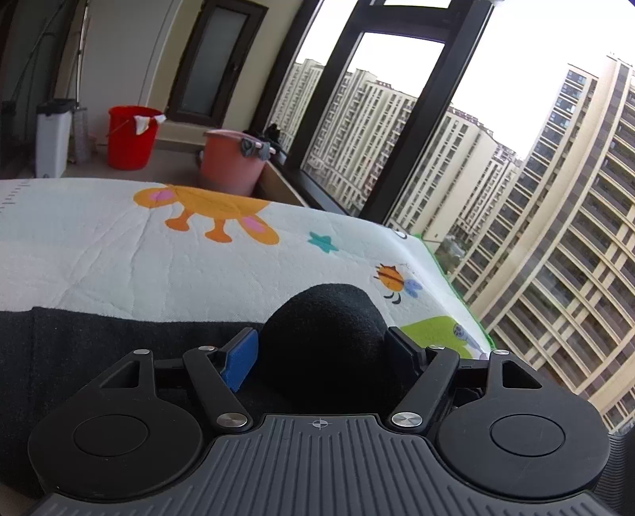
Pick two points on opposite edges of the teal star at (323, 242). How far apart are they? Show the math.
Real size ≈ 3.8 cm
Edges: (308, 239), (335, 246)
Apparent size = √((335 − 308)² + (246 − 239)²) = 28 px
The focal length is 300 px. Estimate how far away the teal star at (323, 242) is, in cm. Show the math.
Depth = focal length × real size / apparent size = 300 × 3.8 / 28 = 40.7 cm
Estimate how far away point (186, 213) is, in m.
0.329
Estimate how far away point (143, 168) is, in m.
1.463
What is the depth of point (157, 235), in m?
0.275
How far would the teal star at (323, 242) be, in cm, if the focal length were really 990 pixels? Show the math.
Depth = focal length × real size / apparent size = 990 × 3.8 / 28 = 134.4 cm
